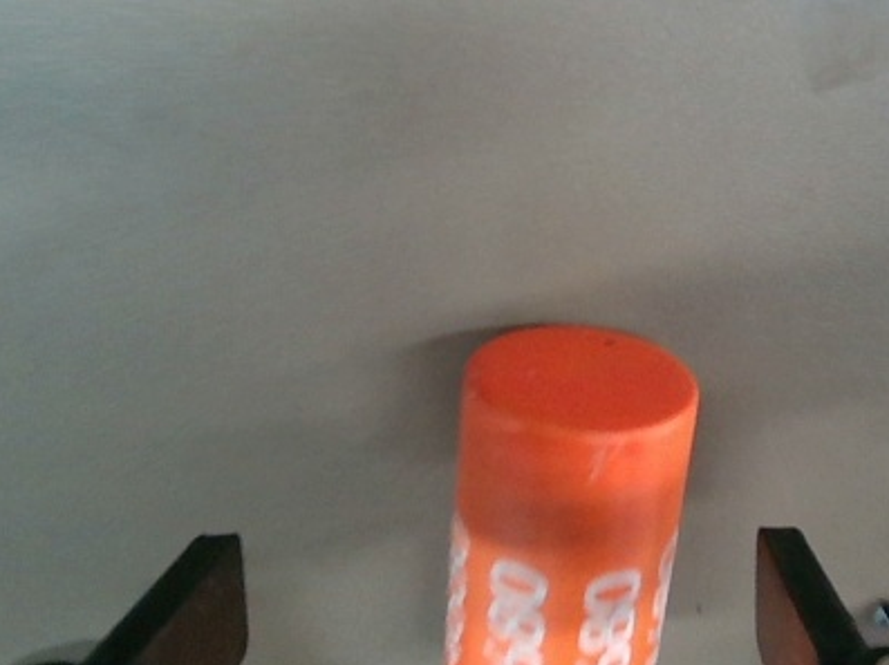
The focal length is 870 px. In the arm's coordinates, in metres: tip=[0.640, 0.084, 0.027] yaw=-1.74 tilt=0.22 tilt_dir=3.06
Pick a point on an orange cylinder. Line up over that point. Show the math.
Orange cylinder: at (576, 426)
Going straight down, the gripper lands at: (505, 550)
Error right in the picture ≈ 0.014 m
Error up in the picture ≈ 0.026 m
Picture right, in the arm's axes = (cos(yaw), sin(yaw)) = (cos(-1.74), sin(-1.74)) = (-0.168, -0.986)
Picture up, in the arm's axes = (-sin(yaw), cos(yaw)) = (0.986, -0.168)
Move = error right * picture right + error up * picture up = 0.014 * (-0.168, -0.986) + 0.026 * (0.986, -0.168) = (0.023, -0.018) m
Goal = tip + move = (0.640, 0.084) + (0.023, -0.018) = (0.663, 0.066) m
Length of the move = sqrt(0.023^2 + (-0.018)^2) = 0.029 m
Lined up to begin with (within 0.02 m)? 0.029 >= 0.02, so no
